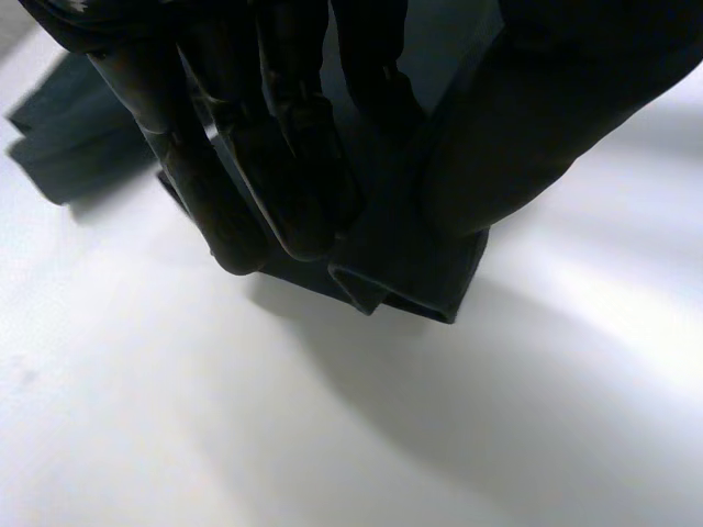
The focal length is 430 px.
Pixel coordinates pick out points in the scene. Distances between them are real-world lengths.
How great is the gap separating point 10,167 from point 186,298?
316mm

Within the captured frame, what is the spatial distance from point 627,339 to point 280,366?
147 mm

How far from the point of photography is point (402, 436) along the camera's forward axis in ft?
0.573

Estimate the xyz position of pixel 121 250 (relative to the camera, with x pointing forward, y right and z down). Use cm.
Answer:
(28.4, -15.3, -1.1)

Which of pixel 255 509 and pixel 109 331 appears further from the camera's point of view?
pixel 109 331

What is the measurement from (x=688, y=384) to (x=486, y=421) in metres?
0.072

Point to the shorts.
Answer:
(401, 269)

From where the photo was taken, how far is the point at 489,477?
0.522ft

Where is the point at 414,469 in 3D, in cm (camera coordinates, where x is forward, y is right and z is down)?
(16.7, 2.4, 7.9)

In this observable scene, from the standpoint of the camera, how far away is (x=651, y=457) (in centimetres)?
14.7

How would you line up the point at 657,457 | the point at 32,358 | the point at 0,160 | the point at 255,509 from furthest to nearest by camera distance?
the point at 0,160 > the point at 32,358 > the point at 255,509 > the point at 657,457

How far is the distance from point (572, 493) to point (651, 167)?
5.73 inches

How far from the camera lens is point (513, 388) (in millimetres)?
171

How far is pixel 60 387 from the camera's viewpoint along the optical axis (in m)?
0.245

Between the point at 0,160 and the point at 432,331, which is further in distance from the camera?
the point at 0,160

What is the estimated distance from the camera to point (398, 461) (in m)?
0.170

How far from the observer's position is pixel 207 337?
0.742ft

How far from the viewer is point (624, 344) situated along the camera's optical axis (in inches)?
6.54
